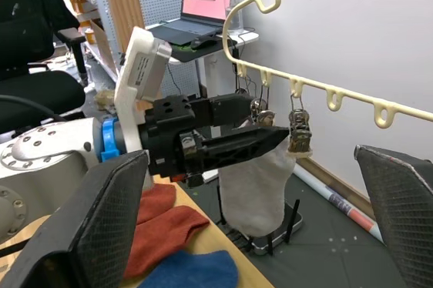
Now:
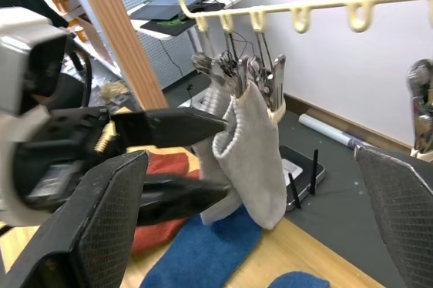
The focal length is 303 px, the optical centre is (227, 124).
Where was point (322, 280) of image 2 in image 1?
out of view
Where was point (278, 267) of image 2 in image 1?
out of view
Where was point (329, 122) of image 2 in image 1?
[314, 173]
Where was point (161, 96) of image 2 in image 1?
hidden
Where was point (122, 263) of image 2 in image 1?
on the gripper
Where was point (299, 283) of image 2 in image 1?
out of view
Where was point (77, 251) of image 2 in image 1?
on the gripper
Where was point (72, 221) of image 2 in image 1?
on the gripper
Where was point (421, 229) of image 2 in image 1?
on the gripper
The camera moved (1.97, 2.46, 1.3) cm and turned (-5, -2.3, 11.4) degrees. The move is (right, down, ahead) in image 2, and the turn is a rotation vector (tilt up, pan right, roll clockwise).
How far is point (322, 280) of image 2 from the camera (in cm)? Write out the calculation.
Match in image 1: out of view, so can't triangulate
Depth ≈ 30.3 cm
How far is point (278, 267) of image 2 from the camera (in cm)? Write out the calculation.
Match in image 1: out of view, so can't triangulate
Depth ≈ 33.4 cm
